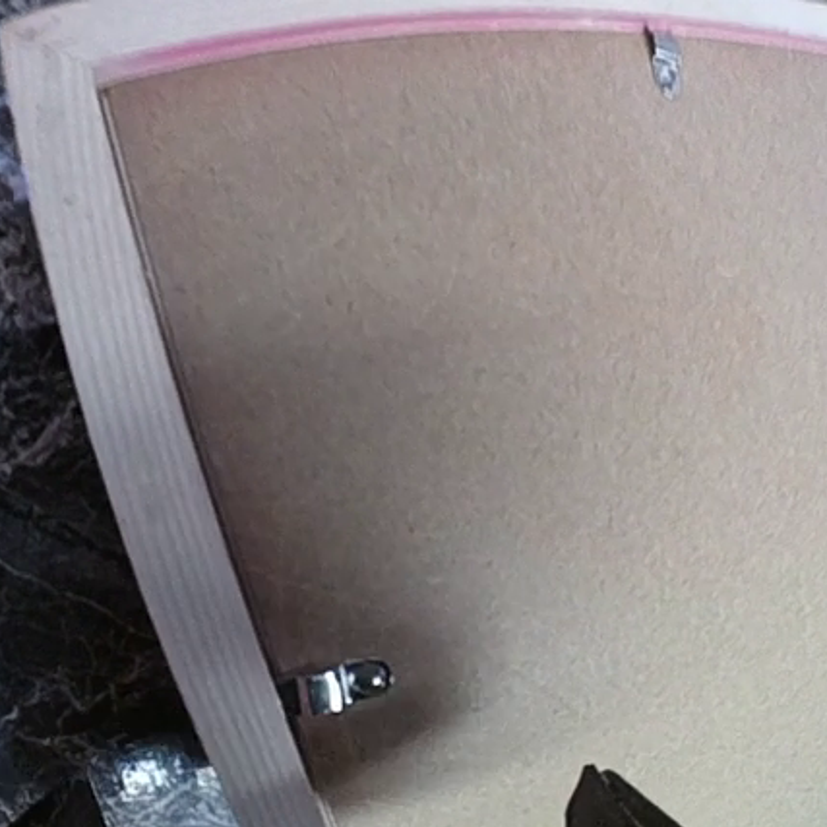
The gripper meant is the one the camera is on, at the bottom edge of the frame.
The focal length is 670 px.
Give the distance from the end effector fingertips to the small metal clip at (x=324, y=692). Answer: 1.2 inches
